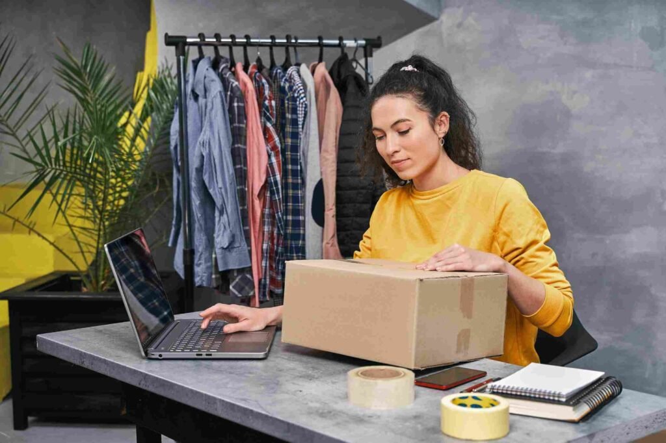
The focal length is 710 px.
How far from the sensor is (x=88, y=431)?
10.3ft

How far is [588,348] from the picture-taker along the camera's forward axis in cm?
183

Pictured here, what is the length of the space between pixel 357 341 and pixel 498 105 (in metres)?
2.14

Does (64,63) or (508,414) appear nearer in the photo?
(508,414)

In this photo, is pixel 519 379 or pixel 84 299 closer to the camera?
pixel 519 379

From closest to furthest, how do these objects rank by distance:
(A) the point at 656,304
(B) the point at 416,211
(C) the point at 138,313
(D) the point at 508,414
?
1. (D) the point at 508,414
2. (C) the point at 138,313
3. (B) the point at 416,211
4. (A) the point at 656,304

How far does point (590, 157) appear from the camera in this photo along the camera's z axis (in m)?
2.92

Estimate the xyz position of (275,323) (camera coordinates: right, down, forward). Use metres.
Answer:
(-0.14, 0.24, 1.68)

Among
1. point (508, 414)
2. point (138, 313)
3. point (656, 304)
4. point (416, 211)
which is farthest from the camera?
point (656, 304)

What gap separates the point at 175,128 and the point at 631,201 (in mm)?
1937

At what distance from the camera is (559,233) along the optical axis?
3037 mm

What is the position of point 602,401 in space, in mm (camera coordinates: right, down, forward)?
(408, 272, 1081)

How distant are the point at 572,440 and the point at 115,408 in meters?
2.59

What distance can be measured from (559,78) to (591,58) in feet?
0.49

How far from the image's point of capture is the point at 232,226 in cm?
296

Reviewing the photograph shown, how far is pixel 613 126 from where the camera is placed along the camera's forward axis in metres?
2.85

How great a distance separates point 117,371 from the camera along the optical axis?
1.38 metres

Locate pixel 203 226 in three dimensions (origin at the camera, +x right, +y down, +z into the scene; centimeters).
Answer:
(-55, 2, 304)

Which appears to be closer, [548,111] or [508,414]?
[508,414]

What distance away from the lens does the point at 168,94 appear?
3.51 metres

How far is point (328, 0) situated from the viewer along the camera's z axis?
134 inches

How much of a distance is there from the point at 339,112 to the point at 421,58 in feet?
3.78

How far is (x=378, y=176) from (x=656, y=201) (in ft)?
4.30
